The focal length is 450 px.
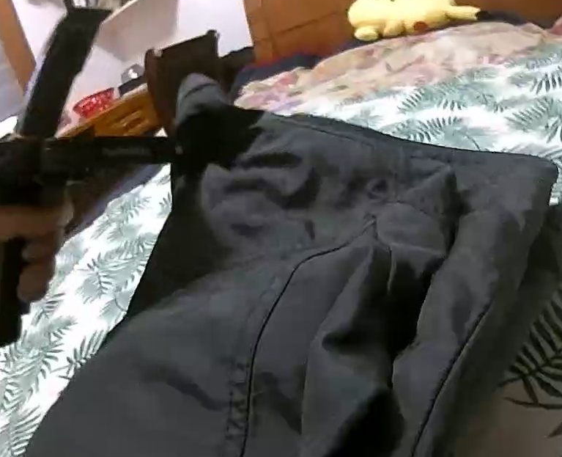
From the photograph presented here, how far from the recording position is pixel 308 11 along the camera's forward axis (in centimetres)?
178.4

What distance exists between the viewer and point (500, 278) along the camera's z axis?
131mm

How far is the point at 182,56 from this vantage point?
150.8 centimetres

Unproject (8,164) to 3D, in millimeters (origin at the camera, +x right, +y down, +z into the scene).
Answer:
(-151, -42, 215)

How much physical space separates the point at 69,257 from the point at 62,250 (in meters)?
0.10

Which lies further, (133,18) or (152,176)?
(133,18)

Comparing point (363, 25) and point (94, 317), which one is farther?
point (363, 25)

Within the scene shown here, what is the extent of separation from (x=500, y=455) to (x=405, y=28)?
1567 mm

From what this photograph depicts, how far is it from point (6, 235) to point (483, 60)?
1127 mm

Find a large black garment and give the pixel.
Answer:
(316, 306)

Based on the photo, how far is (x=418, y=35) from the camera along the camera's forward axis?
143.6 cm

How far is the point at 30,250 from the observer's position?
0.25m

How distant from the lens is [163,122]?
1.51 meters

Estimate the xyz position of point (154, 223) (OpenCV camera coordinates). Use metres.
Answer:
(-0.206, -0.014, 0.721)

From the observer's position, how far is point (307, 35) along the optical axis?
1.82 m

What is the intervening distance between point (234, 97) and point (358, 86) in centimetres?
62.2

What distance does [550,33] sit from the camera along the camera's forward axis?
116.1 centimetres

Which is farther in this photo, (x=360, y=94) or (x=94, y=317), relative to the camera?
(x=360, y=94)
